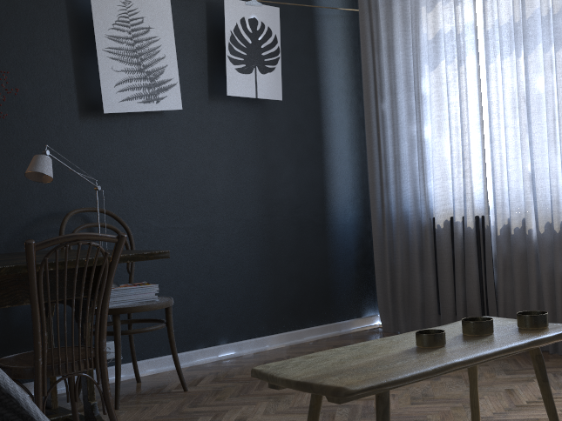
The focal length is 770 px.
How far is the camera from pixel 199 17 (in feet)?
14.8

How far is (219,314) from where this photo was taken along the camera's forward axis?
4.53 meters

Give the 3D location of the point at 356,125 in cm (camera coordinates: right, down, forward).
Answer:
(52, -58, 526)

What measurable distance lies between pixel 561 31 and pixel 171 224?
7.60ft

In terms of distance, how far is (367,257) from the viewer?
17.3ft

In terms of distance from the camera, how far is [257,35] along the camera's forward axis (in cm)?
464

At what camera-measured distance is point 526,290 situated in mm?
4134

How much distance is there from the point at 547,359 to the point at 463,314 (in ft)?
2.33

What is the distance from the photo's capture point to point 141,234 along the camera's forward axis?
4.25 m

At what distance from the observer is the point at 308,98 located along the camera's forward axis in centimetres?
501

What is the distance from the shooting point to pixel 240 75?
14.9 feet

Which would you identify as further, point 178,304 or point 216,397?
point 178,304

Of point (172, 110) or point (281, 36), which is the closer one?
point (172, 110)

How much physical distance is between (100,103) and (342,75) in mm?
1766

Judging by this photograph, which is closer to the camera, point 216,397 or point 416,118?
point 216,397

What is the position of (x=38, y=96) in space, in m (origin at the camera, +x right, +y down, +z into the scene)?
(-1.20, -0.57, 3.93)

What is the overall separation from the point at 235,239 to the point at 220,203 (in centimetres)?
24

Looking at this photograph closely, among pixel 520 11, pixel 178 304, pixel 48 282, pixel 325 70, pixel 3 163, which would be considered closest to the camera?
pixel 48 282

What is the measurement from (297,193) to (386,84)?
891 mm

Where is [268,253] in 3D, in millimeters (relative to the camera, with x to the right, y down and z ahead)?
(-74, 266, 4765)

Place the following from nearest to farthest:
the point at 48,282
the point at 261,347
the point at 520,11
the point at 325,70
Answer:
the point at 48,282
the point at 520,11
the point at 261,347
the point at 325,70

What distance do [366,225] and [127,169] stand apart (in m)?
1.80

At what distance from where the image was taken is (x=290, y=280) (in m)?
4.86
